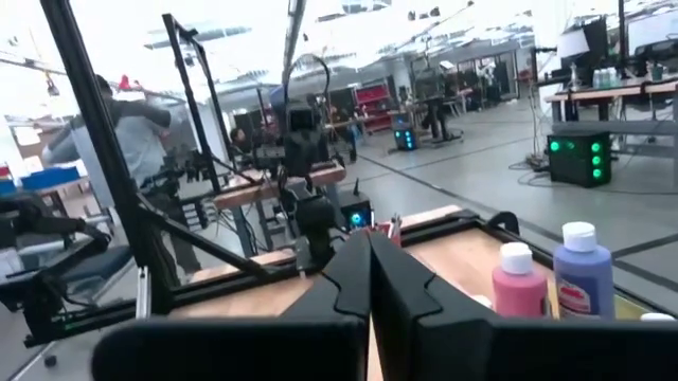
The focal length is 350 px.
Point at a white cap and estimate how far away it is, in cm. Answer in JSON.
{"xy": [580, 241], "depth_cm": 34.2}
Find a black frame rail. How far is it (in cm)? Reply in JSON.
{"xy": [53, 327], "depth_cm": 72.2}
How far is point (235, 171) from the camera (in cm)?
211.4
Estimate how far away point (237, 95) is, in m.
4.863
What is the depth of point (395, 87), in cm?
565.5
